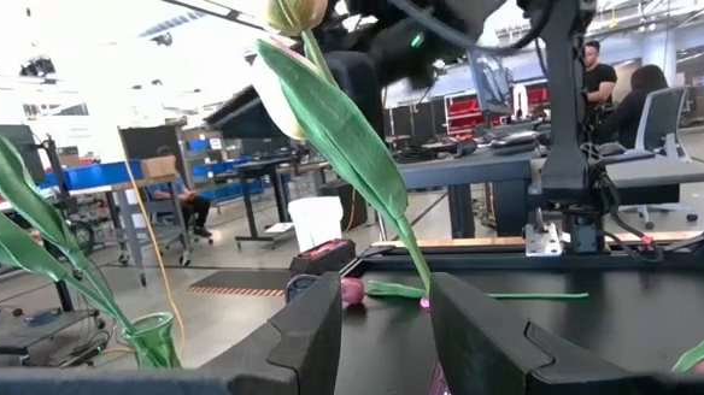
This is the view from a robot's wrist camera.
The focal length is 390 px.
Operator: Is the green vase positioned to the left or right of the gripper in this frame?
Robot: left
